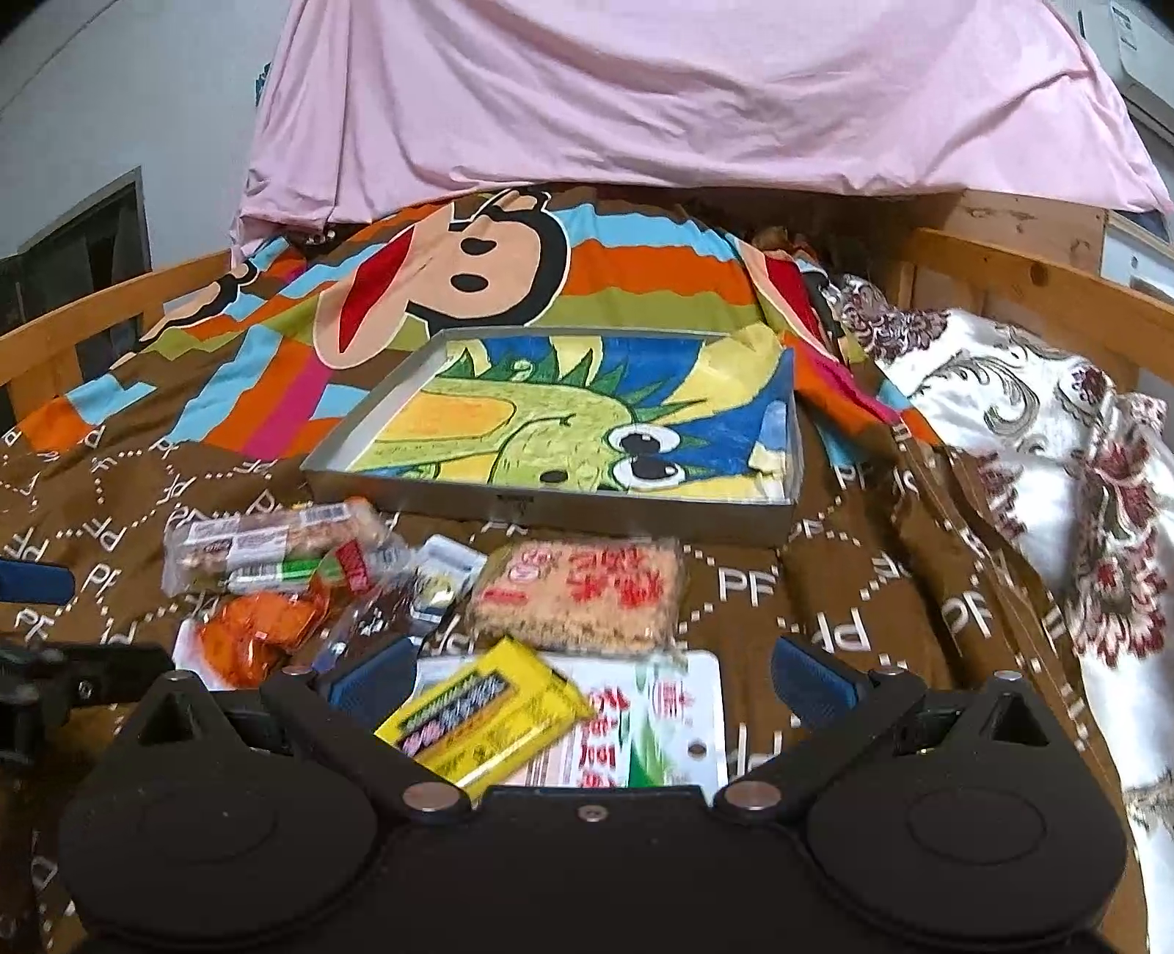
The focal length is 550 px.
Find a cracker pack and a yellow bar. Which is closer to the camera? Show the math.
Cracker pack: pixel (580, 595), depth ≈ 25.6 cm
Yellow bar: pixel (485, 709), depth ≈ 20.0 cm
Comparison: 20.0 < 25.6
Closer: yellow bar
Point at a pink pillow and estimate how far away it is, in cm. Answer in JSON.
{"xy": [661, 96], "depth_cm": 59.9}
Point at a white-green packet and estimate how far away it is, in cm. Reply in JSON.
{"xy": [646, 723], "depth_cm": 21.0}
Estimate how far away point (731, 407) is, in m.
0.444
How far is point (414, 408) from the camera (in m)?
0.490
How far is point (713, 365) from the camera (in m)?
0.489
